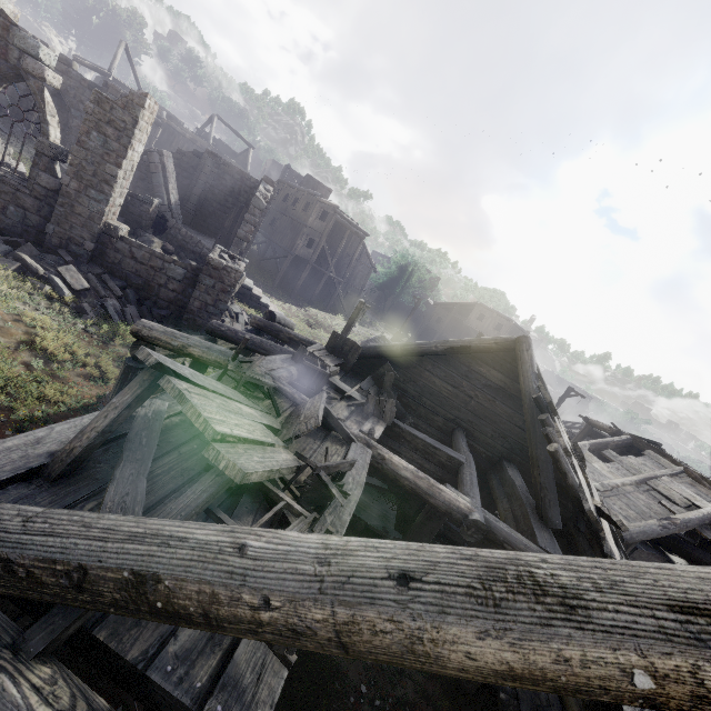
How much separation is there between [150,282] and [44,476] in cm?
1225

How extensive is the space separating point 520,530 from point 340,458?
14.7ft

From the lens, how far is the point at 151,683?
2150mm

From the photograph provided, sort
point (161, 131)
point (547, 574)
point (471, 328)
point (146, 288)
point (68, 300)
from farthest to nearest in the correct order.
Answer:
1. point (471, 328)
2. point (161, 131)
3. point (146, 288)
4. point (68, 300)
5. point (547, 574)

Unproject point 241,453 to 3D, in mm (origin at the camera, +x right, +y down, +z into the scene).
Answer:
(-922, 796, 2879)

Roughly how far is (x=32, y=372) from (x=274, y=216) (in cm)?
3251

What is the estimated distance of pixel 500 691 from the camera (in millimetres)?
6984

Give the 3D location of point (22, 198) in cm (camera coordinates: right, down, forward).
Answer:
(-1079, -510, 1152)

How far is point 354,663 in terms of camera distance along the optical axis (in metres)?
6.41

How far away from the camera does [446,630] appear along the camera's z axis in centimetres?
128

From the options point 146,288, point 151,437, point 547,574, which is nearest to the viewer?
point 547,574

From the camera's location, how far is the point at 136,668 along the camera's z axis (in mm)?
2156

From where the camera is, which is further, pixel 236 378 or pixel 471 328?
pixel 471 328

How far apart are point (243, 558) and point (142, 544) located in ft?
1.74

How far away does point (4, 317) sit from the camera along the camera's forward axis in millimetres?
8555

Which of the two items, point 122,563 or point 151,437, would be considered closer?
point 122,563

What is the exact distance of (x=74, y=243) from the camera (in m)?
12.1

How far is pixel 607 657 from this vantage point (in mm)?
1154

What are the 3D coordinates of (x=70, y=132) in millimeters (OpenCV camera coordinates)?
(-17622, -13775, 21984)

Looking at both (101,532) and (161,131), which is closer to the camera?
(101,532)

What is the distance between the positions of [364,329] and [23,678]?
4050cm

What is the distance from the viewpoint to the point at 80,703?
5.92 feet

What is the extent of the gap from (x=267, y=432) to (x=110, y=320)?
10302 millimetres
